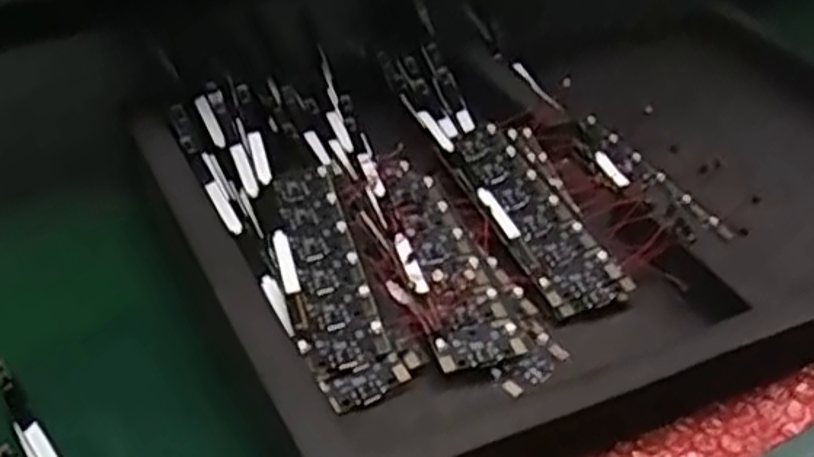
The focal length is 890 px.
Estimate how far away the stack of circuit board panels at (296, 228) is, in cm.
41.7
